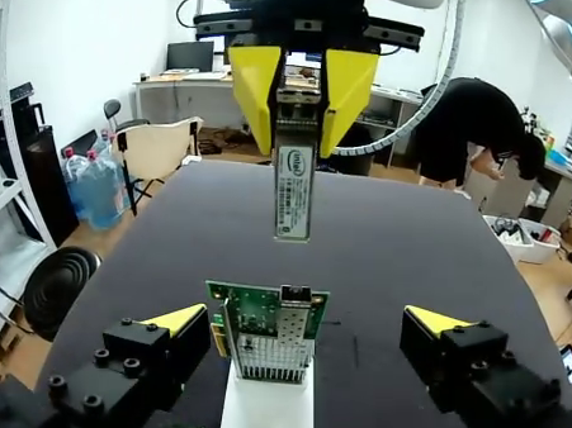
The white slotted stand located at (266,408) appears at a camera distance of 18 cm.
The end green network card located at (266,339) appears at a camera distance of 16 cm.
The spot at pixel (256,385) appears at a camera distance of 20 cm.
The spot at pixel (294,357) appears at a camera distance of 17 cm.
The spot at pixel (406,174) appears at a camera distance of 260 cm.
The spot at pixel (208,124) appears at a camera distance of 286 cm.
